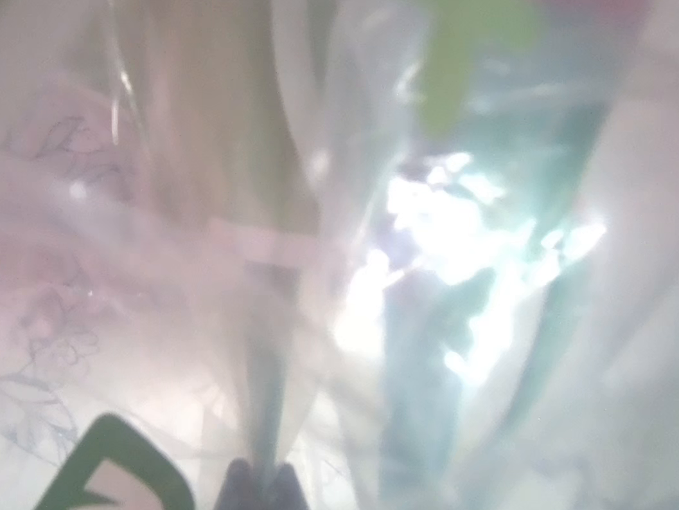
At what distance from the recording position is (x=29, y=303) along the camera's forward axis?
13.5cm

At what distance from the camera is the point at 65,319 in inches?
5.52

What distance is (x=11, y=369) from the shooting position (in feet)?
0.45

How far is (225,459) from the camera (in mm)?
166

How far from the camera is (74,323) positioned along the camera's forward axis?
14.2 cm
